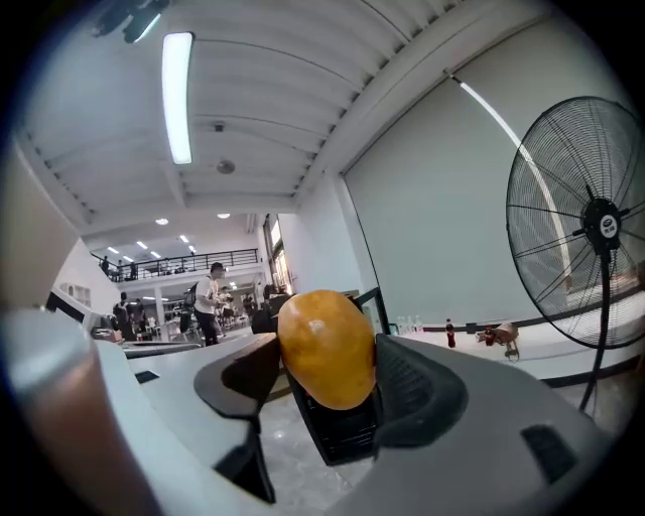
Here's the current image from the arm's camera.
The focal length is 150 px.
Q1. Which is at less depth: point <444, 278> or point <400, 320>?
A1. point <444, 278>

Q2. Estimate how far from the lens point <401, 134> is.
A2. 1.34 metres

Q3. What's the distance to point <429, 159> from the camera position?
A3. 1.16 metres

Q4. From the camera, how far is point <303, 130>?
A4. 1.69 metres

